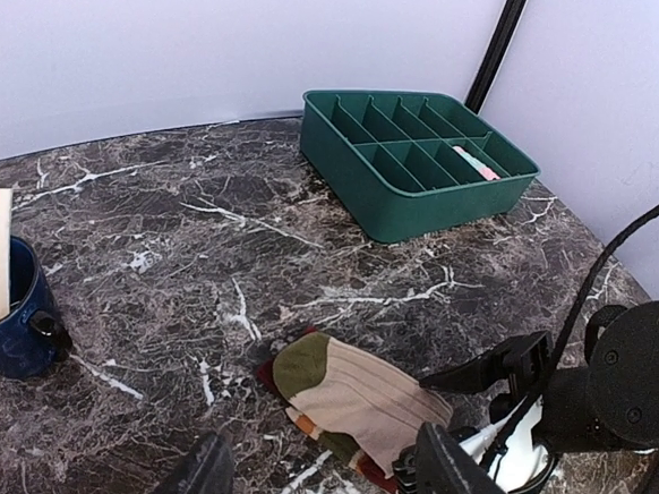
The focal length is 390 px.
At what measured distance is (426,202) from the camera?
16.07 inches

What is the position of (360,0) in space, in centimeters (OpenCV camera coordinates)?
(5.4, -40.2, 54.9)

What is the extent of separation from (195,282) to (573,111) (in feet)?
2.51

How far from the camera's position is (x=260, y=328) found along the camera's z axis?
335 millimetres

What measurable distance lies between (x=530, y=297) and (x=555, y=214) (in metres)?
0.25

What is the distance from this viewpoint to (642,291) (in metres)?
0.52

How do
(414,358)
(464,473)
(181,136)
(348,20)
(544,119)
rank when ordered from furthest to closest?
1. (544,119)
2. (348,20)
3. (181,136)
4. (414,358)
5. (464,473)

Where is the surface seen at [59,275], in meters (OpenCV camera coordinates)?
(-0.260, 0.029, 0.312)

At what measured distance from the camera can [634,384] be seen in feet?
0.36

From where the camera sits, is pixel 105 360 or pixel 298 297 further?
pixel 298 297

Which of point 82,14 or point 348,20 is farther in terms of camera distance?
point 348,20

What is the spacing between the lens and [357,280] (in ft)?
1.31

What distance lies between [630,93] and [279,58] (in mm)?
645

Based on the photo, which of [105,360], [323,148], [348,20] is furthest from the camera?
[348,20]

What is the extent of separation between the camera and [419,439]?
0.290 feet

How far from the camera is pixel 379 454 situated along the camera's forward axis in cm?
25.6

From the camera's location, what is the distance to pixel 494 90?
2.696 ft

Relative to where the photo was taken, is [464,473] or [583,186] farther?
[583,186]

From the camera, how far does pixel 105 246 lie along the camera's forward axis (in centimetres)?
35.1

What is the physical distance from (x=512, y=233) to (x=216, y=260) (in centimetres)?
41.3

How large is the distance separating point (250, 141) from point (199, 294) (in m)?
0.28

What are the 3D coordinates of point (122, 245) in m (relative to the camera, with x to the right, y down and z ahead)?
(-0.210, -0.001, 0.358)

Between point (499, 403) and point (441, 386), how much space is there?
0.05 m
